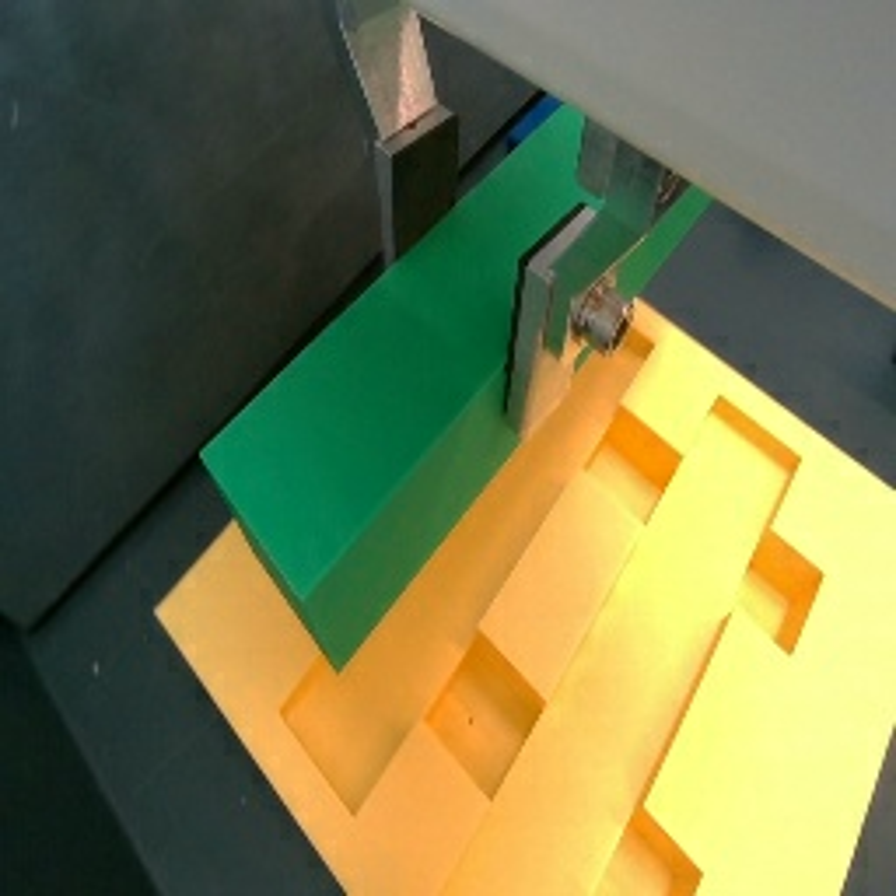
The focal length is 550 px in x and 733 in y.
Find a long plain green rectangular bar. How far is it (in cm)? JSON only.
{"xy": [365, 453], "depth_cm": 11.6}
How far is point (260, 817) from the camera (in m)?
0.23
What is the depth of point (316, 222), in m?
0.32
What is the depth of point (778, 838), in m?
0.18
